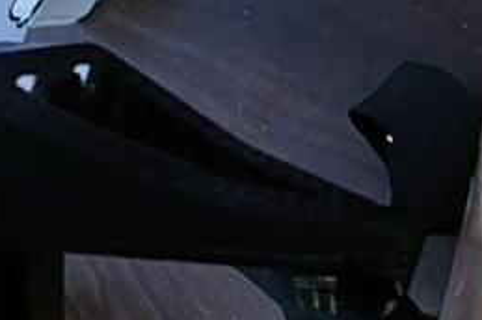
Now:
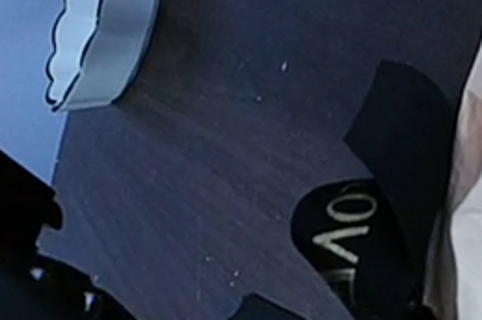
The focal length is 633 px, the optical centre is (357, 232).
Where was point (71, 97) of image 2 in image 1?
[39, 13]
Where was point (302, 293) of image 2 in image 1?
hidden
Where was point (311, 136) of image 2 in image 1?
[303, 49]
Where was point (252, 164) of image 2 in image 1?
[236, 77]
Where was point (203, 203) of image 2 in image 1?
hidden
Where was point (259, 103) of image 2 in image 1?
[246, 17]
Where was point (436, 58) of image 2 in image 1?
out of view
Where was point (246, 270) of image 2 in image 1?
hidden
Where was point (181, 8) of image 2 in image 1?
out of view
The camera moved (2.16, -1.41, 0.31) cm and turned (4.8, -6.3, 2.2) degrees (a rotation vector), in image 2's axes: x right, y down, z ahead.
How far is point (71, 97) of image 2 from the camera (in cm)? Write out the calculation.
Match in image 1: (39, 13)
Lens distortion: too large to triangulate
Depth by eye ≈ 40.0 cm
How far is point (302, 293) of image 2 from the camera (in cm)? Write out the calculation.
Match in image 1: hidden, so can't triangulate
Depth by eye ≈ 23.8 cm
